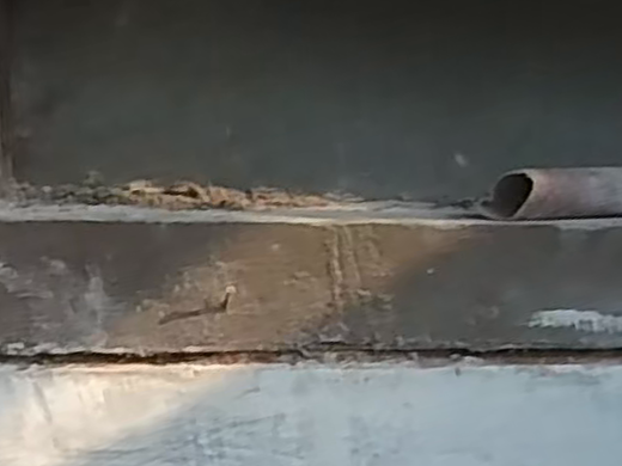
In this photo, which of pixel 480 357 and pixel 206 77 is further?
pixel 206 77

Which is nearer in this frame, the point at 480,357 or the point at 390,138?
the point at 480,357

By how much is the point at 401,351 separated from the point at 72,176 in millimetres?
173

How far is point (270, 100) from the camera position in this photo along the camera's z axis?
15.75 inches

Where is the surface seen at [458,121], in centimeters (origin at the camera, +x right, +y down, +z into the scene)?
(7.0, -5.3, 41.4)

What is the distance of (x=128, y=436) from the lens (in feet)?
0.999

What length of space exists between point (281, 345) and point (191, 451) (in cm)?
4.9

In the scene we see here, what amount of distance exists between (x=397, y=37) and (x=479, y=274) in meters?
0.132

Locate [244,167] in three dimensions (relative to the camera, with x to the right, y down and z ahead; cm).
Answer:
(-3.1, -3.0, 40.1)

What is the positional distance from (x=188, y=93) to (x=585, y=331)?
19.9 centimetres

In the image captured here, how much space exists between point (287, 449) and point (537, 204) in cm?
13.1

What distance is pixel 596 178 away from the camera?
34.6 centimetres

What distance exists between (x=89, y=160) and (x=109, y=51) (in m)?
0.050

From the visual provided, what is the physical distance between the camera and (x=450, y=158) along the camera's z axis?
0.418 m

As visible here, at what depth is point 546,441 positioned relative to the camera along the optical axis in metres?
0.328

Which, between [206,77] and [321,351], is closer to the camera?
[321,351]

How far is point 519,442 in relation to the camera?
1.069ft

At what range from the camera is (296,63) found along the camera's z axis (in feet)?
1.307

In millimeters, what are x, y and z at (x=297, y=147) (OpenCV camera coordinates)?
(-7, -40, 406)

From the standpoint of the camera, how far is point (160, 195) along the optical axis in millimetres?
371

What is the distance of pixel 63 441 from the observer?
301mm
